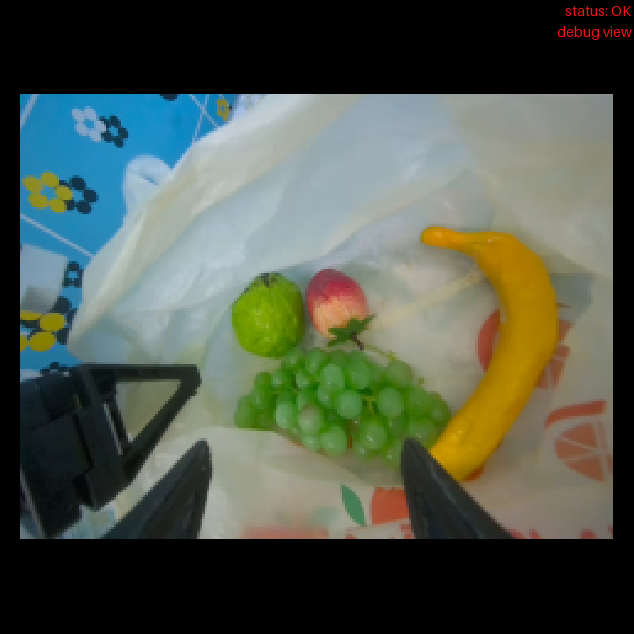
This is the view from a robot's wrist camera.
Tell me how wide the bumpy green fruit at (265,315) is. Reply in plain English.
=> Approximately 6.5 centimeters.
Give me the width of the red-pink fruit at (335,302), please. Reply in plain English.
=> It measures about 4.6 centimeters.
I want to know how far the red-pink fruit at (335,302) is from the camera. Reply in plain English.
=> Looks like 20.0 centimeters.
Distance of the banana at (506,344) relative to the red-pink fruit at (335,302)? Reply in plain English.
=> About 11.6 centimeters, straight-line.
